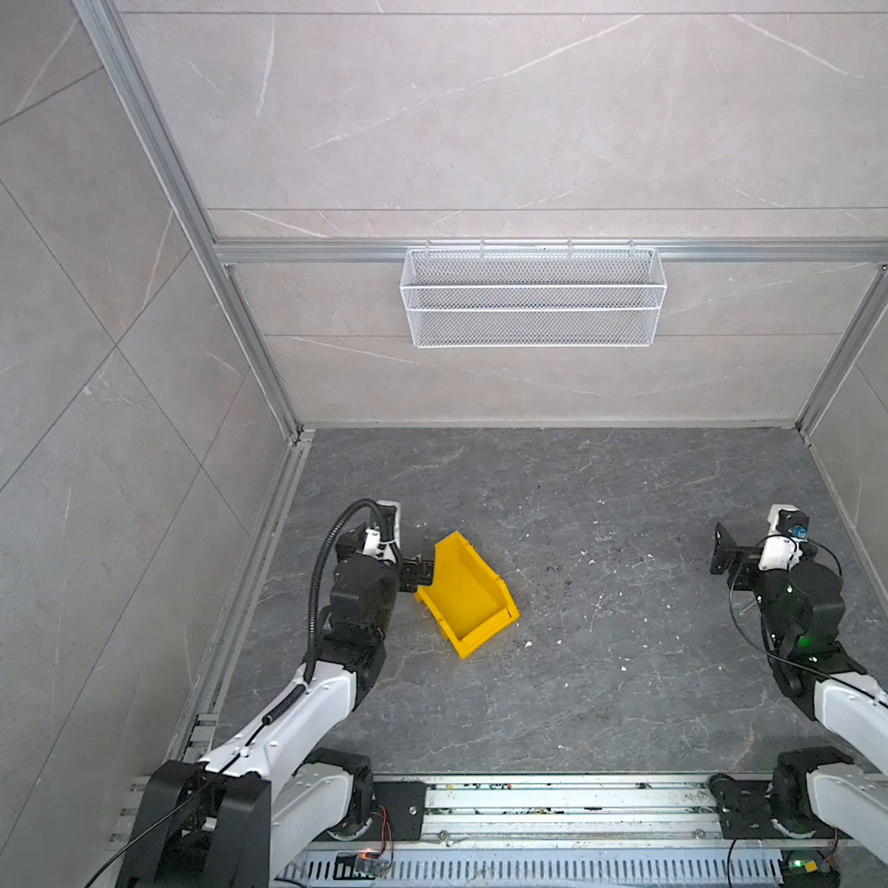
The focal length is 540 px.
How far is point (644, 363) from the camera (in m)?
1.153
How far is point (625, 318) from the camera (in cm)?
100.4
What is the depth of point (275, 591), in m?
0.974
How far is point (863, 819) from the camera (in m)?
0.560
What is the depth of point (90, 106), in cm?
70.4
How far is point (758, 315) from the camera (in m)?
1.055
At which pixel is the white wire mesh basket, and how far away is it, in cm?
(445, 305), 90.4 cm
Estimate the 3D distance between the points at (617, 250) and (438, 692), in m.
0.789
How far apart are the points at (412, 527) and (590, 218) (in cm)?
64.9
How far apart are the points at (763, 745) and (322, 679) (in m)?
0.648
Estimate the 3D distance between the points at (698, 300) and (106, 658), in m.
1.116
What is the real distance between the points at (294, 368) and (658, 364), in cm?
77.8
